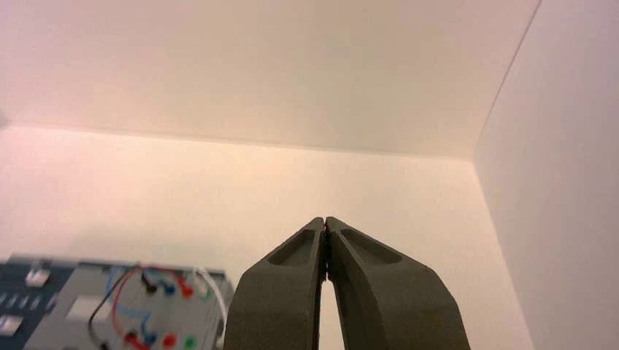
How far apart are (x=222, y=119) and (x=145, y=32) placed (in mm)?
198

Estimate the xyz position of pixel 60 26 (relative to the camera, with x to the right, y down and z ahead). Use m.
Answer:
(-0.425, -0.262, 0.535)

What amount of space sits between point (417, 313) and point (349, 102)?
0.534 m

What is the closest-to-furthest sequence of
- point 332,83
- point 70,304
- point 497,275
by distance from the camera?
point 70,304 < point 497,275 < point 332,83

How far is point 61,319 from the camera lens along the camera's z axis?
0.363 m

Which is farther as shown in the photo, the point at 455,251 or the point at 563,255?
the point at 455,251

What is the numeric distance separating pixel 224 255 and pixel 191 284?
0.094 meters

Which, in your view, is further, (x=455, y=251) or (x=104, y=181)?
(x=104, y=181)

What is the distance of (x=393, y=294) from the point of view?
73 mm

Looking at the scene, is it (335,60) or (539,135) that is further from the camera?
(335,60)

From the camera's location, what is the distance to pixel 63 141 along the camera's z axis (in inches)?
27.34

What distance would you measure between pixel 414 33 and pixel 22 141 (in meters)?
0.850

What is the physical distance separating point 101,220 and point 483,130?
714 millimetres

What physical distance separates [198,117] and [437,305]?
2.070 feet

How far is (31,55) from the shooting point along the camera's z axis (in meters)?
0.577

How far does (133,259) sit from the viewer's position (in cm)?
48.4

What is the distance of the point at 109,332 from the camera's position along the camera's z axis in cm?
35.3

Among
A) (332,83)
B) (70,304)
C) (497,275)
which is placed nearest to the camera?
(70,304)

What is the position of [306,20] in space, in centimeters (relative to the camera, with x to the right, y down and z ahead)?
(0.2, -24.6, 48.6)

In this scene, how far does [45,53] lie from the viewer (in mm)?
572

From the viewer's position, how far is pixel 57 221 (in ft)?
1.758

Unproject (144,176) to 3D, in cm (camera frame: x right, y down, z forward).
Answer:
(-32.0, -0.1, 61.6)

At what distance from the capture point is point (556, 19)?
41.1 cm
